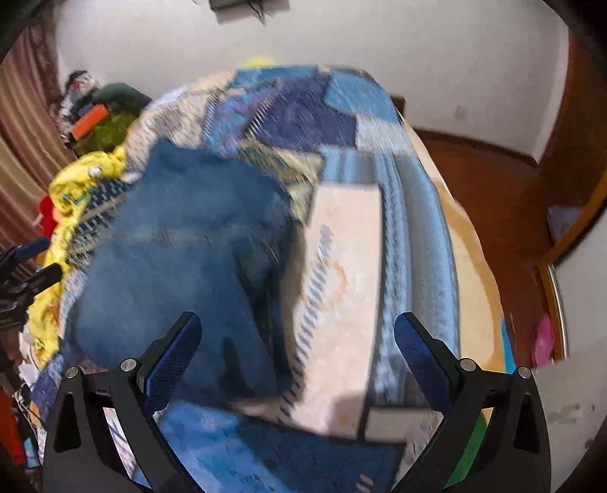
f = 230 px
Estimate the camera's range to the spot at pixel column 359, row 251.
Roughly 245 millimeters.
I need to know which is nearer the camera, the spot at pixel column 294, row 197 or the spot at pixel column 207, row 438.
The spot at pixel column 207, row 438.
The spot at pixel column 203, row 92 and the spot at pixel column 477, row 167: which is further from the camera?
The spot at pixel column 477, row 167.
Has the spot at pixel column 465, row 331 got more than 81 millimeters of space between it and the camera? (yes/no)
Yes.
